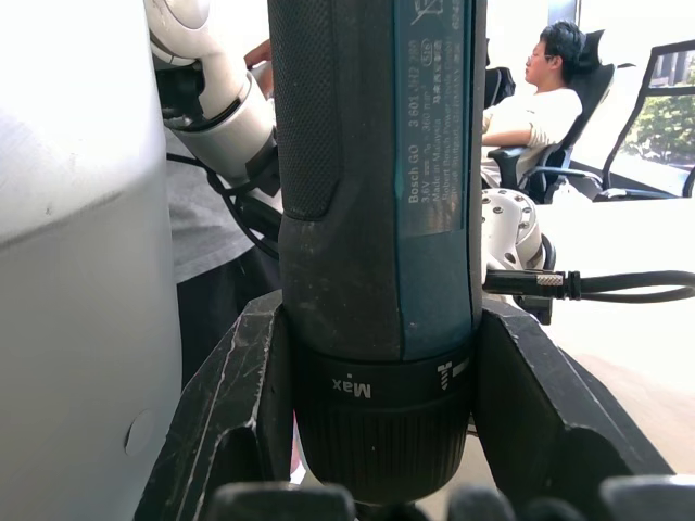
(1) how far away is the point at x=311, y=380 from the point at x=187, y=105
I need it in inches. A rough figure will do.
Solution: ~8 in
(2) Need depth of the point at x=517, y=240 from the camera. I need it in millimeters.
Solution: The camera is 249 mm from the point at x=517, y=240.
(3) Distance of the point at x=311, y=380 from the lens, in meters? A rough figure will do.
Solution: About 0.08 m.
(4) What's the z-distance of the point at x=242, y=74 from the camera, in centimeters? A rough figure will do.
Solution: It's about 26 cm away.
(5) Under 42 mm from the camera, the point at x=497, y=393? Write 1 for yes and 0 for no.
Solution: 0
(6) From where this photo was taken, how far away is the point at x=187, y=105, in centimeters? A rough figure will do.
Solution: 24 cm or so.
